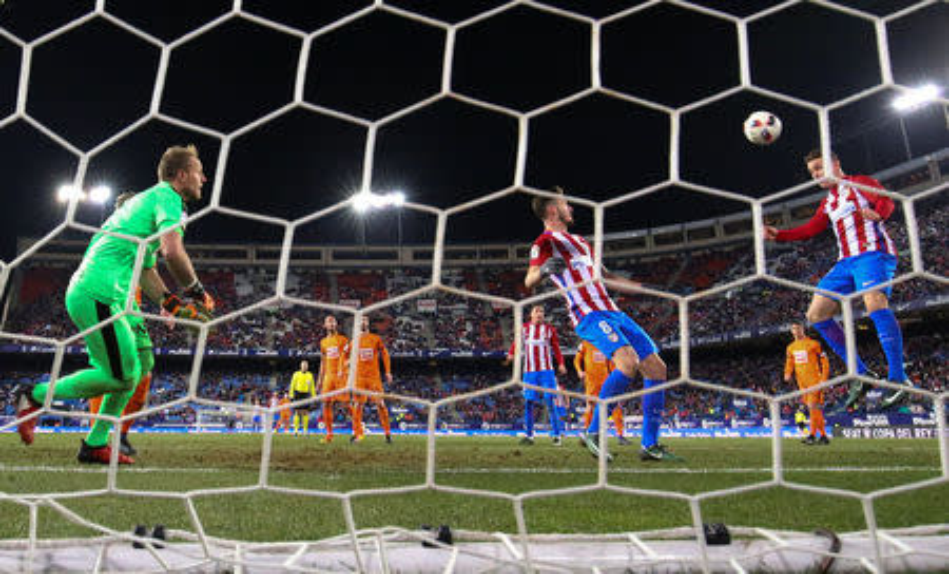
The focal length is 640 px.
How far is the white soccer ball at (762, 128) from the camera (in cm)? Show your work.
Opposite edges: (742, 128), (782, 128)
Actual size ≈ 28.3 cm
Size in the image = 782 − 742 = 40 px
Depth = focal length × actual size / size in the image = 640 × 28.3 / 40 = 452.8 cm
